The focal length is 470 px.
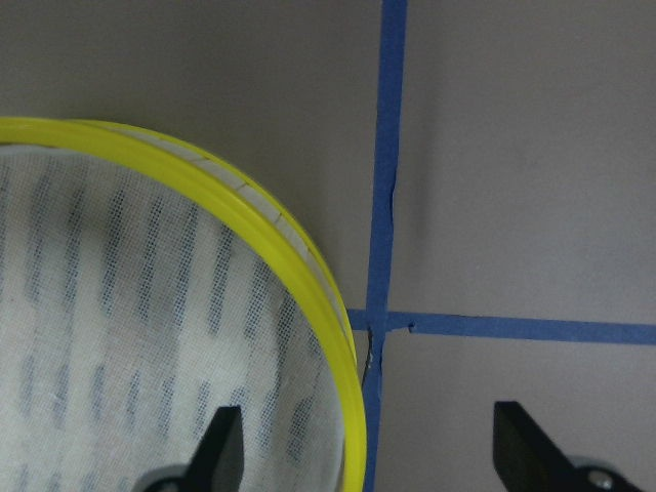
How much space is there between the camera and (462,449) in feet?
0.750

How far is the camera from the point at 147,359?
0.188 metres

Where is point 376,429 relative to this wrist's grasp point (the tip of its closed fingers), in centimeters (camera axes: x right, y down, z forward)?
(0.9, 2.9, 6.5)

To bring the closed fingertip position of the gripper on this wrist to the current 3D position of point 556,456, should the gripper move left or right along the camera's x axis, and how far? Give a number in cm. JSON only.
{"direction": "right", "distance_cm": 4.3}

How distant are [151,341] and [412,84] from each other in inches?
5.81

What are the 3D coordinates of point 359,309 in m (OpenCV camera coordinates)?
(0.011, 0.030, 0.213)

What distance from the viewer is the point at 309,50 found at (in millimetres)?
192

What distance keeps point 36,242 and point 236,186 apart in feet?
0.259

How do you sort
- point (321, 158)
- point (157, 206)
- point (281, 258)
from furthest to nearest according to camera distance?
1. point (321, 158)
2. point (157, 206)
3. point (281, 258)

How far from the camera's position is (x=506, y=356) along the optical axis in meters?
0.219

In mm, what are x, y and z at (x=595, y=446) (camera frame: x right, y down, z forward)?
(127, 99, 229)

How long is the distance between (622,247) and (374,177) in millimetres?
116

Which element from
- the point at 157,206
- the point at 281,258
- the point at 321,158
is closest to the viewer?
the point at 281,258

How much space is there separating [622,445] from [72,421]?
9.92 inches

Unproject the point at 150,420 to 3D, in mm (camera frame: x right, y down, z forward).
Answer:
(-75, 73, 194)

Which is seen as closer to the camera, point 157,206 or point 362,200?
point 157,206

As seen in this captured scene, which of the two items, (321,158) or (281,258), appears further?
(321,158)

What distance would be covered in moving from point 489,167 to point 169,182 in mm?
131

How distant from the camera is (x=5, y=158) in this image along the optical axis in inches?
6.67

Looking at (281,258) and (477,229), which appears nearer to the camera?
(281,258)

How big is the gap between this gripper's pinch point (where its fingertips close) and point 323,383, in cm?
2.8

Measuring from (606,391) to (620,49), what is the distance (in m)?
0.153

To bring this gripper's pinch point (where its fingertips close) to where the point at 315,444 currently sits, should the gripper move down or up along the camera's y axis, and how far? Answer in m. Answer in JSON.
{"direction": "down", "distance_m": 0.020}

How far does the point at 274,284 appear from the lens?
176 mm

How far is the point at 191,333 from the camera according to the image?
18.6cm

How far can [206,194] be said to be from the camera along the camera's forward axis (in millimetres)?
142

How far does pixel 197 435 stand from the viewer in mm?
194
